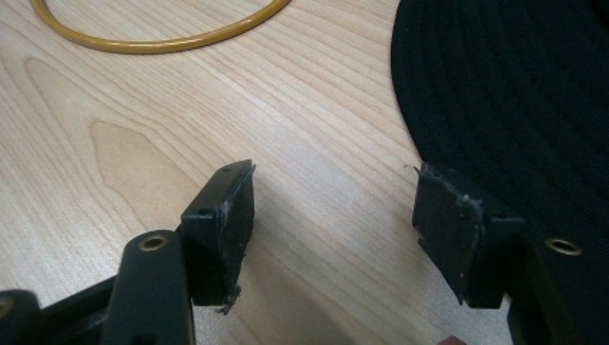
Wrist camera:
(1) Verify: the spot at pixel column 493, row 207 has smaller depth from the camera than the hat seen at column 517, row 107. Answer in JSON.
Solution: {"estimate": true}
(2) what is distance of the spot at pixel column 257, row 49 to the camera
In m, please. Answer in JSON.
Solution: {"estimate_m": 0.157}
(3) The spot at pixel column 437, row 191 — depth? In m, please. Answer in JSON.
Solution: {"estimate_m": 0.081}
(4) The spot at pixel column 434, row 58 — depth? In m, please. Answer in JSON.
Solution: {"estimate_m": 0.135}
(5) Depth of the spot at pixel column 573, row 65 from the viewer? In m, please. Answer in JSON.
Solution: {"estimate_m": 0.110}
(6) Find the depth of the spot at pixel column 378, row 104. In m, please. Answer in JSON.
Solution: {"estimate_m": 0.138}
(7) Depth estimate for the spot at pixel column 86, row 282, please. In m, please. Answer in JSON.
Solution: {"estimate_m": 0.101}
